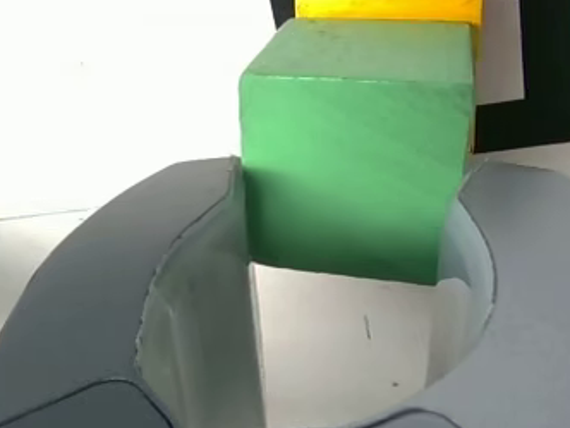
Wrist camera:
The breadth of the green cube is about 1.4 inches.
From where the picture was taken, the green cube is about 4.1 inches away.
